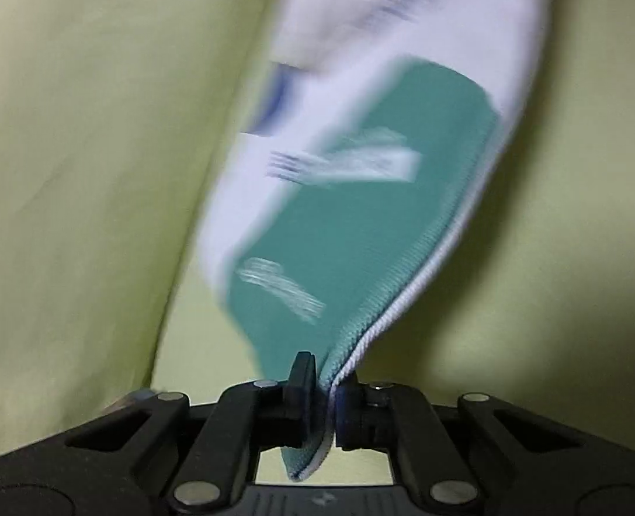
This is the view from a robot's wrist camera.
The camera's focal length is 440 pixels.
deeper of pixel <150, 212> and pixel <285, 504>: pixel <150, 212>
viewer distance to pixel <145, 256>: 508 mm
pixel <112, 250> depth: 486 mm
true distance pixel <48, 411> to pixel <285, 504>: 567 mm
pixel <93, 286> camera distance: 482 mm
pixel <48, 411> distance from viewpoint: 473 mm
